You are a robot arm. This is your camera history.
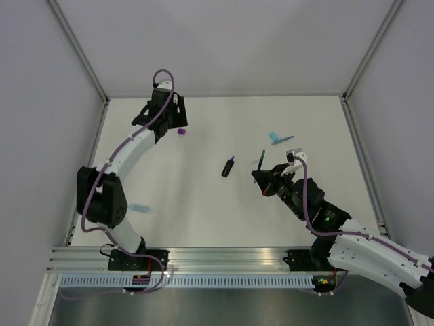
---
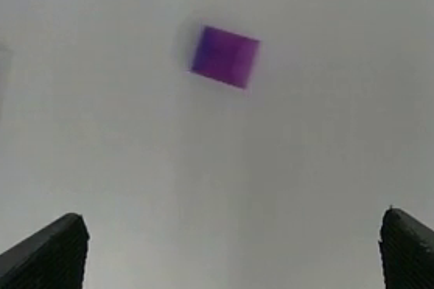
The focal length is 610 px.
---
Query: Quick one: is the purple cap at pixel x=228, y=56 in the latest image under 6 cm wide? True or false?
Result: True
